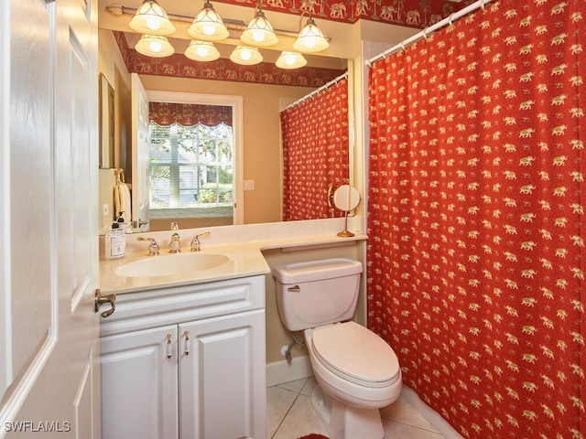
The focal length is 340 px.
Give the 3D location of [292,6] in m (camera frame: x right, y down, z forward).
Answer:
(0.00, -1.24, 1.96)

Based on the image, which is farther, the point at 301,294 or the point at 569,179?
the point at 301,294

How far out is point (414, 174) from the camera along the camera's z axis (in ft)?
5.61

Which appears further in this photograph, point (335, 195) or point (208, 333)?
point (335, 195)

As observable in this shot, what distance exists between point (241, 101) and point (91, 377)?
5.04ft

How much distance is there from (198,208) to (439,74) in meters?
1.37

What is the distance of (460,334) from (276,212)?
1.14m

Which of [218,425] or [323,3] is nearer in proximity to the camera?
[218,425]

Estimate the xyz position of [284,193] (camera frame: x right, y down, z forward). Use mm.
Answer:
(-53, -159, 2047)

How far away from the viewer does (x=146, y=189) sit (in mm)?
1741

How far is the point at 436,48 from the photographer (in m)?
1.55

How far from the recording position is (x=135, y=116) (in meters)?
1.67

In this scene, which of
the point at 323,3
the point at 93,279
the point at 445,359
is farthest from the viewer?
the point at 323,3

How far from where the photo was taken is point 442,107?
1512 mm

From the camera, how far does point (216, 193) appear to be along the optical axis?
187 cm

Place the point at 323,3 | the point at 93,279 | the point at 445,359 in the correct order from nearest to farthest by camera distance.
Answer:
the point at 93,279 → the point at 445,359 → the point at 323,3

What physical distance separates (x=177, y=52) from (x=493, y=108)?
1525 mm

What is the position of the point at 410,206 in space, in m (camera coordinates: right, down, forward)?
(0.62, -0.07, 1.77)

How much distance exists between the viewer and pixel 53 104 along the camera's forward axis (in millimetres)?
554

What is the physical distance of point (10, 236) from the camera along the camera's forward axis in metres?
0.39

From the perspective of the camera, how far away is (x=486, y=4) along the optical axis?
1.31 m

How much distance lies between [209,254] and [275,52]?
1.23m

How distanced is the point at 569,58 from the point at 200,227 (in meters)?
1.65
